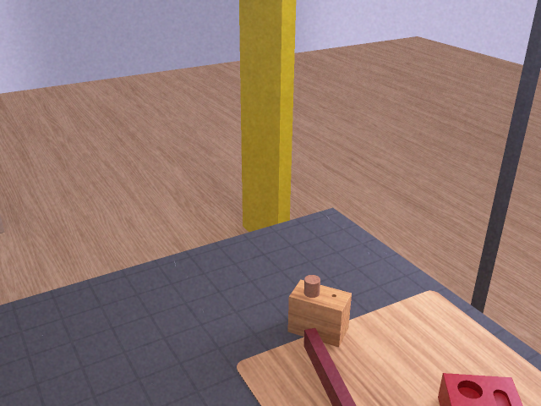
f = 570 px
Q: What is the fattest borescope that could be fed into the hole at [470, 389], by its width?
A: Around 1 inch
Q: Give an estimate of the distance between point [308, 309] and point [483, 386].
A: Around 7 inches
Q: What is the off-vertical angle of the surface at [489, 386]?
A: Around 89°
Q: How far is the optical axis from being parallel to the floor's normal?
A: Around 62°
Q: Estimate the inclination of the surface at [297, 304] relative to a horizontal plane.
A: Around 90°
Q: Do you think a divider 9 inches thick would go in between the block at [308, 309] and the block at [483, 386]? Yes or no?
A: No
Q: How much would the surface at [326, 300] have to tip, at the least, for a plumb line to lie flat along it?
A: Around 90°
